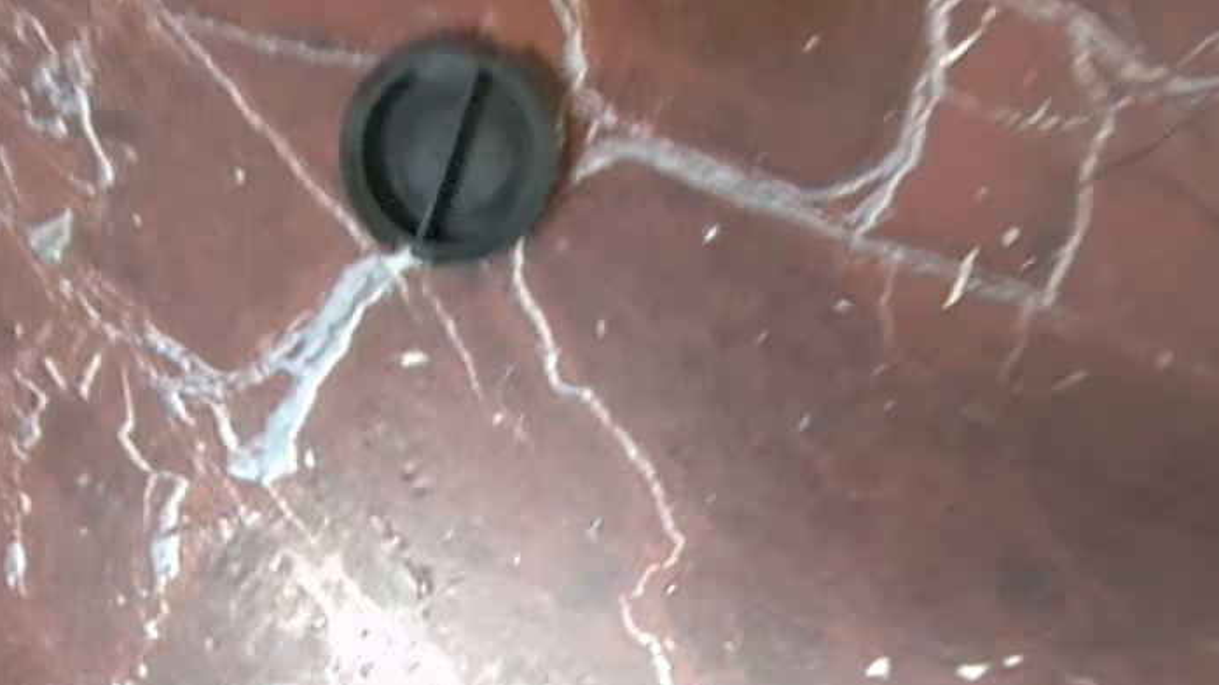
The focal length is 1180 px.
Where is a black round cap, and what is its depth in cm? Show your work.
Pixel: (451, 126)
Edges: (343, 147), (561, 147)
Apparent span = 561 - 343 = 218 px
Real span ~ 3.6 cm
Depth = focal length * real span / apparent span = 1180 * 3.6 / 218 = 19.5 cm
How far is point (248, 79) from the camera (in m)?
0.20
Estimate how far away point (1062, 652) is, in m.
0.19
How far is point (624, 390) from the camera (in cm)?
19.6
